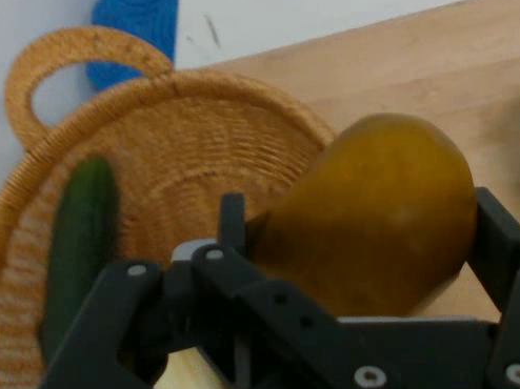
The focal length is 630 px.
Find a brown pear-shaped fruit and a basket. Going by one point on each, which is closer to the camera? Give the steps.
Brown pear-shaped fruit: at (374, 227), depth ≈ 16.6 cm
Basket: at (187, 138), depth ≈ 42.5 cm
Compare the depths: 16.6 < 42.5
Answer: brown pear-shaped fruit
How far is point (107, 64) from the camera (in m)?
0.57
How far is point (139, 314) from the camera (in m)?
0.13
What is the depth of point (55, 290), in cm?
36.2
